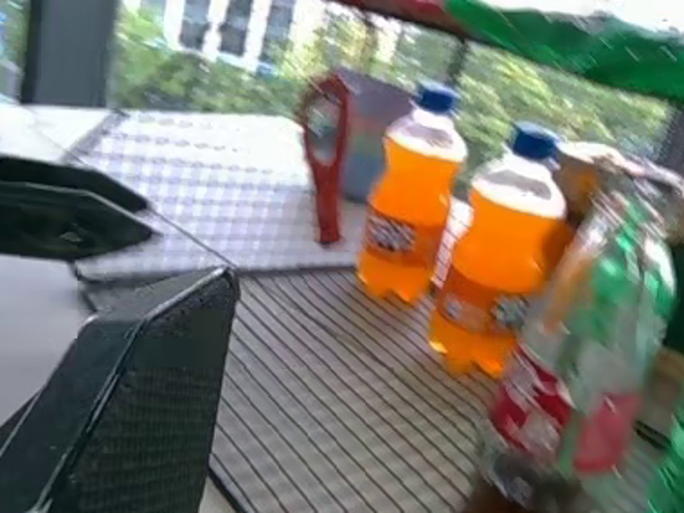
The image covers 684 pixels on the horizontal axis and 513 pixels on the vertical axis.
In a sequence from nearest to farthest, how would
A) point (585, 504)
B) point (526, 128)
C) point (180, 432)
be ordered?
point (180, 432) < point (585, 504) < point (526, 128)

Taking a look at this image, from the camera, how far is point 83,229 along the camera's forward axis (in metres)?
0.30

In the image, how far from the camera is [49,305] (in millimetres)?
427

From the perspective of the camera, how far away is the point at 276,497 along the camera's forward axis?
0.32 meters

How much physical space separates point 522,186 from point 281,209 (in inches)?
11.44

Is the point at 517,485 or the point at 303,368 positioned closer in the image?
the point at 517,485

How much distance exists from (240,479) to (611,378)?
167 millimetres

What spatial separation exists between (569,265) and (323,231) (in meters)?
0.17

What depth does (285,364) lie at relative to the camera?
0.42 meters

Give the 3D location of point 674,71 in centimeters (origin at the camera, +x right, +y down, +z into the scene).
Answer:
(10.5, -5.9, 21.3)

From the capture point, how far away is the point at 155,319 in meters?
0.08

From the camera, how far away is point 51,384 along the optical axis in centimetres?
7.1

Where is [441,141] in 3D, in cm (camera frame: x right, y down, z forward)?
(7.0, -8.1, 49.0)

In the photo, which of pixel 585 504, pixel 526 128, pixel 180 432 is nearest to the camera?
pixel 180 432

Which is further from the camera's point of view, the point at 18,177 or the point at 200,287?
the point at 18,177

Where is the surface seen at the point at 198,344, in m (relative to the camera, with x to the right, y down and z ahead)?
(-0.017, 0.011, 0.090)

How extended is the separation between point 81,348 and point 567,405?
0.21 m

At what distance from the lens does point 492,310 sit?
0.42 meters

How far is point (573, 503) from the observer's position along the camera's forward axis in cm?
25.5

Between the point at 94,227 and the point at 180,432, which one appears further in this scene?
the point at 94,227

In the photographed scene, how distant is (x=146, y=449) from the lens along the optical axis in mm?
74

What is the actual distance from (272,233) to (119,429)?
533mm

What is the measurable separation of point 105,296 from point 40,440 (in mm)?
394
